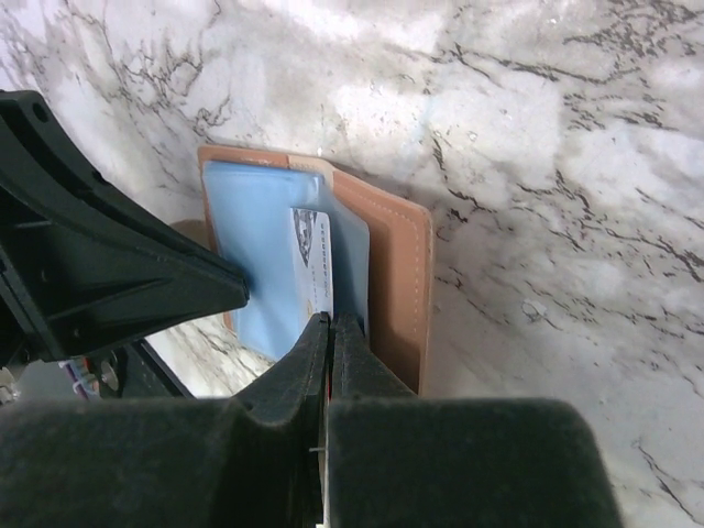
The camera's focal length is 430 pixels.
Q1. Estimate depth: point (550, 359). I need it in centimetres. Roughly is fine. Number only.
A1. 14

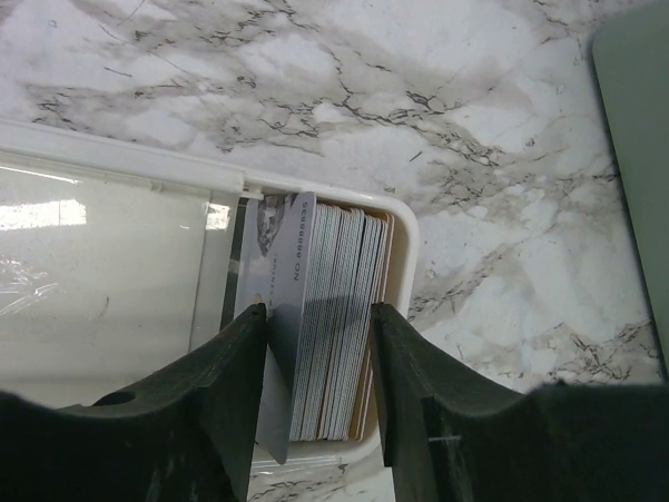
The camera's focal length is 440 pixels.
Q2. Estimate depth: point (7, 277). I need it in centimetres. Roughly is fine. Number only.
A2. 16

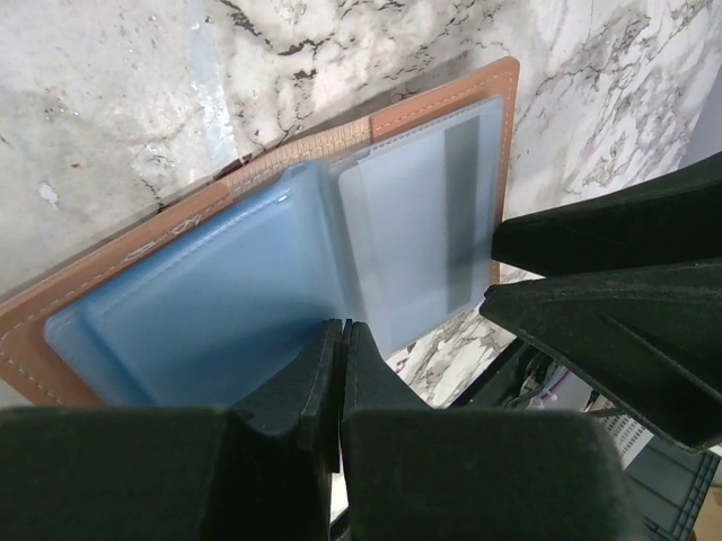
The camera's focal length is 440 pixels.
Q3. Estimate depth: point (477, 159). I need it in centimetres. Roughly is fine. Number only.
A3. 14

